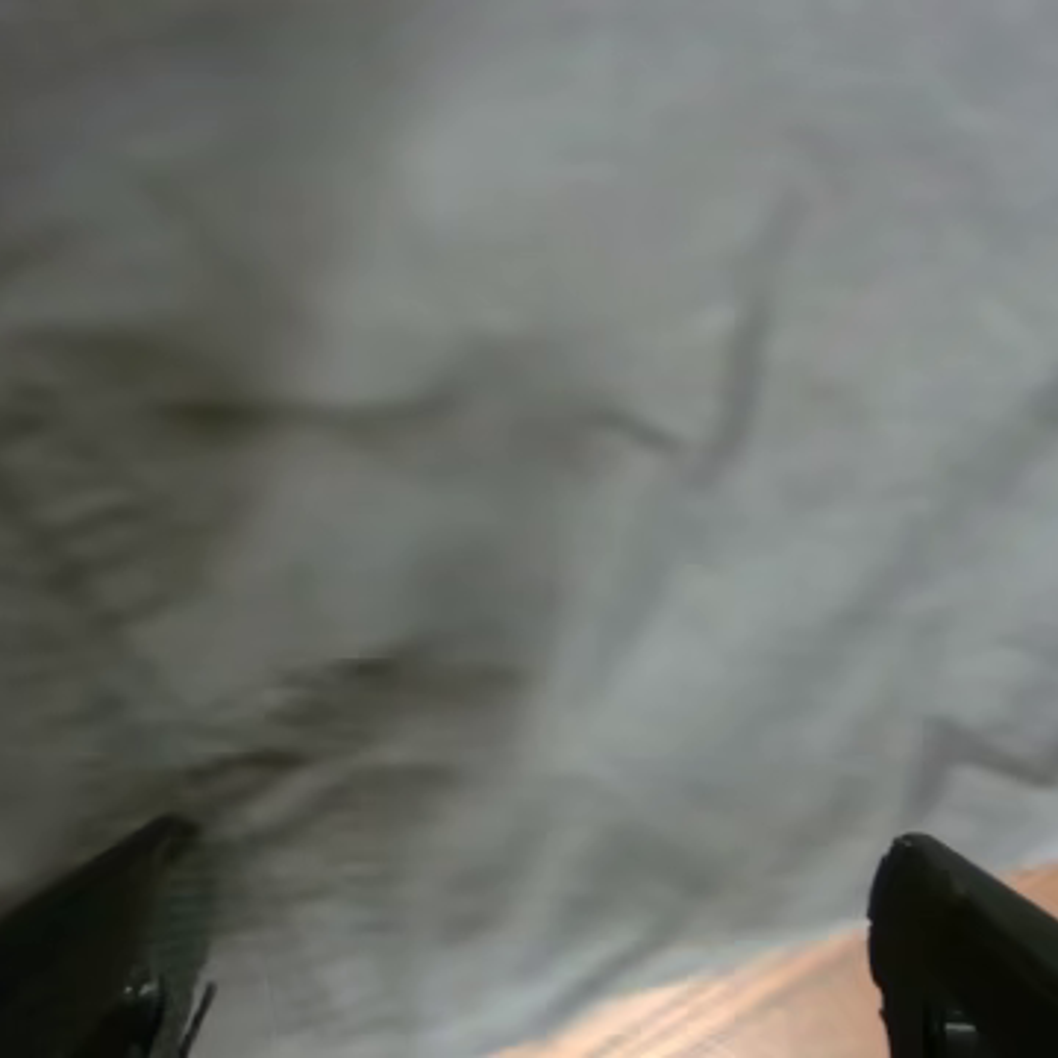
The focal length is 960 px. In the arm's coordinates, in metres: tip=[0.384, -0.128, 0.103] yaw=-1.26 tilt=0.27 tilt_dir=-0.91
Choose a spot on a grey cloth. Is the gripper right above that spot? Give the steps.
Grey cloth: at (583, 454)
Where the gripper would land: (407, 508)
Gap right in the image ≈ 0.038 m
Gap up in the image ≈ 0.010 m
Image right, in the arm's axes = (cos(yaw), sin(yaw)) = (cos(-1.26), sin(-1.26)) = (0.306, -0.952)
Image up, in the arm's axes = (-sin(yaw), cos(yaw)) = (0.952, 0.306)
Move = gap right × image right + gap up × image up = 0.038 × (0.306, -0.952) + 0.010 × (0.952, 0.306) = (0.021, -0.033) m
New position = tip + move = (0.384, -0.128) + (0.021, -0.033) = (0.405, -0.161) m
Length of the move = √(0.021² + (-0.033)²) = 0.039 m
Lined up (within 0.02 m)? 0.039 ≥ 0.02, so no
